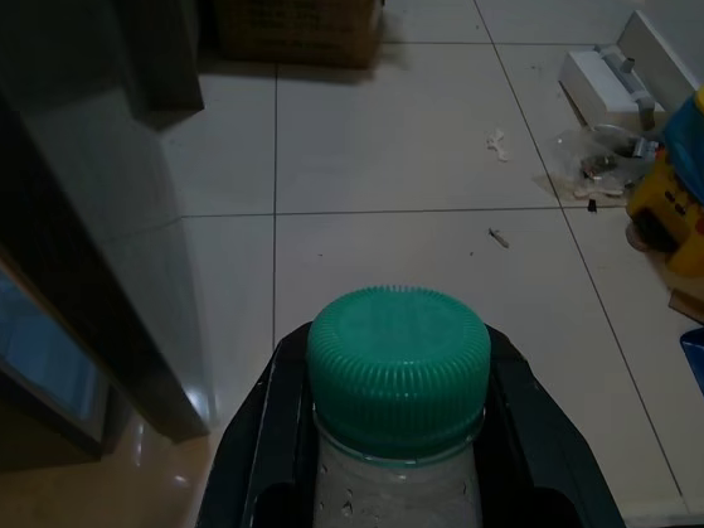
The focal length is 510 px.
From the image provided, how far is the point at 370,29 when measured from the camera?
3.199 feet

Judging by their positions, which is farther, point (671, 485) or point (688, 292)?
point (688, 292)

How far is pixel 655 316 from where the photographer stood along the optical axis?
0.81 meters

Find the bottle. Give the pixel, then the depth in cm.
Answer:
(398,447), 6.8 cm

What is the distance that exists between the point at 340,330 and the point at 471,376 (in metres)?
0.02

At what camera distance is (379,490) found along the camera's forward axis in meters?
0.07

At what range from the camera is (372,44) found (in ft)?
3.33

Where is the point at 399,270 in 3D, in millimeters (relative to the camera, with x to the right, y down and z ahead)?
(79, 9, 825)

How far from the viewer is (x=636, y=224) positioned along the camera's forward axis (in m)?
0.88

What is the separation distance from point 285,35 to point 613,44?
0.74 meters

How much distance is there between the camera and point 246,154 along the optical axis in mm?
925

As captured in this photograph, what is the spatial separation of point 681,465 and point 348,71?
88.4 cm

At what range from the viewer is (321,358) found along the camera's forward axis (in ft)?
0.23

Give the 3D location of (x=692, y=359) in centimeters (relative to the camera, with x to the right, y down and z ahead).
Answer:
(51.8, 14.5, 77.7)

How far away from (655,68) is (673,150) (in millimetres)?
363

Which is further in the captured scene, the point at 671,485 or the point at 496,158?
the point at 496,158

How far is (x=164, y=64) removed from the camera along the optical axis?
858mm

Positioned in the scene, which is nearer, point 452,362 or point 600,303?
point 452,362
